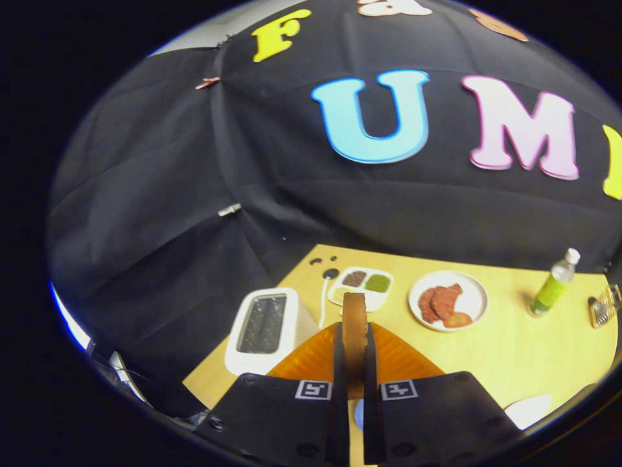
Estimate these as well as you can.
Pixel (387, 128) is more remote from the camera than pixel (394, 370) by 38.2 cm.
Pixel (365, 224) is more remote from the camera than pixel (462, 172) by 27.8 cm.
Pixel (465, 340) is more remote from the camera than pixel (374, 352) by 20.9 cm.
